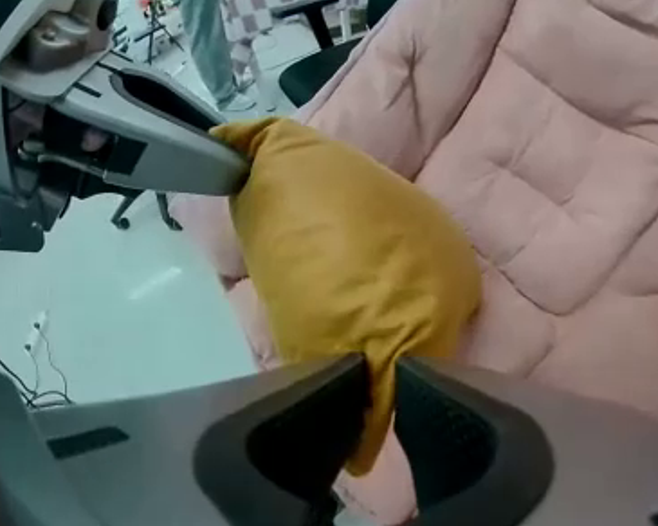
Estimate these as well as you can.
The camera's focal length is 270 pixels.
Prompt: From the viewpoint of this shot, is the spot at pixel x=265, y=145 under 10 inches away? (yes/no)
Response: Yes.

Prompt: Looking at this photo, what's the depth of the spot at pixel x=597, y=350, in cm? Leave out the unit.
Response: 22.3

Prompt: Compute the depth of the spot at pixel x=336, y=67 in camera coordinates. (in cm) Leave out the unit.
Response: 73.1

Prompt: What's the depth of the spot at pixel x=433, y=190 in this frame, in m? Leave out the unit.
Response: 0.431

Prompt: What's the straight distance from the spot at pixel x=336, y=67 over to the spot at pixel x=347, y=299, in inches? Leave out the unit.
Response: 34.7

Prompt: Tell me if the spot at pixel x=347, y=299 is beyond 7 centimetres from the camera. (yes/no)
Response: Yes.

